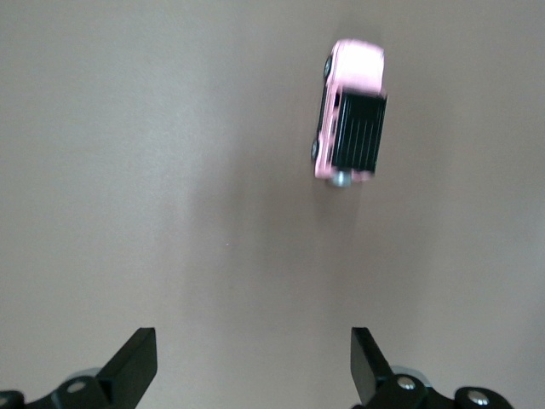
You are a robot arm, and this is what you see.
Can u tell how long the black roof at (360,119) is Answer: 6.2 cm.
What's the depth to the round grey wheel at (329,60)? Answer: 31.0 cm.
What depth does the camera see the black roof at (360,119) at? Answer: 27.9 cm.
